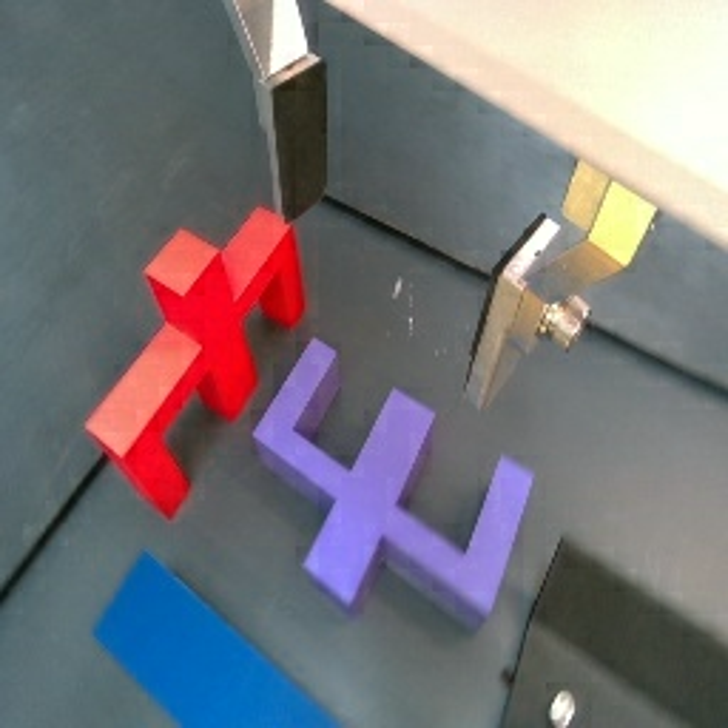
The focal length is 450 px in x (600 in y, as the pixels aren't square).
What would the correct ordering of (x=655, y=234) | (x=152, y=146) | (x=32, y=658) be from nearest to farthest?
(x=32, y=658) → (x=655, y=234) → (x=152, y=146)

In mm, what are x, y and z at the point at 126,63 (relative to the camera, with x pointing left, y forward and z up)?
(167, 322, 166)

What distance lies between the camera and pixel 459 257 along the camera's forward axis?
1.206ft

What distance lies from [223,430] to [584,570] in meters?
0.23

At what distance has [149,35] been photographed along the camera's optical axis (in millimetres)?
332

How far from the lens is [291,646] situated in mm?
250

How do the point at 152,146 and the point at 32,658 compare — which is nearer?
the point at 32,658

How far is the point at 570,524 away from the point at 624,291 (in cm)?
13.9

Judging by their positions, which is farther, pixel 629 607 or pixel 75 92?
pixel 75 92

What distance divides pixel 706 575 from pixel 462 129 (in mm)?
281

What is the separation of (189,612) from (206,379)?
0.11m

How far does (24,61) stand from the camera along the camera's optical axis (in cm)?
28.2

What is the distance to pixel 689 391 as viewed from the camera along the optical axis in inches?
12.21

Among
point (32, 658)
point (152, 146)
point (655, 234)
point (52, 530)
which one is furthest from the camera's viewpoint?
point (152, 146)

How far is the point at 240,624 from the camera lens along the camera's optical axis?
257mm

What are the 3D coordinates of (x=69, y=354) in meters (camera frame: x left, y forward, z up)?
(0.189, 0.292, 0.007)

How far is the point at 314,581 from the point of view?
0.25 m

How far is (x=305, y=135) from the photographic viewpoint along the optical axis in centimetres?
14.3

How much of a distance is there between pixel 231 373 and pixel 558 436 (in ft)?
0.73

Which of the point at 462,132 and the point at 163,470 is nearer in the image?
the point at 163,470

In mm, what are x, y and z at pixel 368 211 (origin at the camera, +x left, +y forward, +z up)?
(-11, 398, 104)

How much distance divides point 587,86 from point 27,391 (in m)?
0.32

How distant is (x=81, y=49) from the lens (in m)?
0.30
